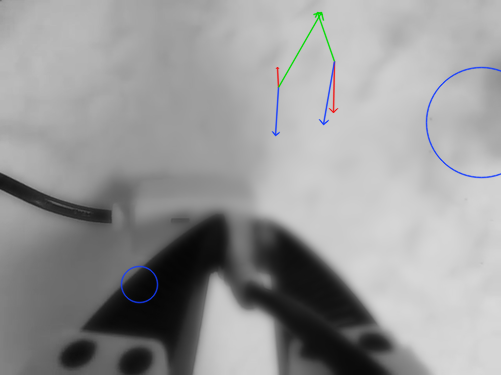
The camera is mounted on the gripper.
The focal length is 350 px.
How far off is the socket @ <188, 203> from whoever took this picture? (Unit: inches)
5.9 inches

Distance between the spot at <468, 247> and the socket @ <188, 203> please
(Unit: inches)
6.4 inches

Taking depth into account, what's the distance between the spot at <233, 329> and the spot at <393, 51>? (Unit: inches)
6.7 inches

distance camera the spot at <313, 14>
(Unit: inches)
7.2 inches

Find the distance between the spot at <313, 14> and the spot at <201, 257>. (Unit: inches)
5.5 inches

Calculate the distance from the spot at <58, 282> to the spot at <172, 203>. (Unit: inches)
3.3 inches

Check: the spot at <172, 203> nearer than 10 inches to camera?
yes

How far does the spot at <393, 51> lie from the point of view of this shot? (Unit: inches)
7.4 inches

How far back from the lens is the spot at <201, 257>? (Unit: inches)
4.4 inches

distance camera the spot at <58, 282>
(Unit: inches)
7.1 inches

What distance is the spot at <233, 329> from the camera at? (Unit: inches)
7.4 inches

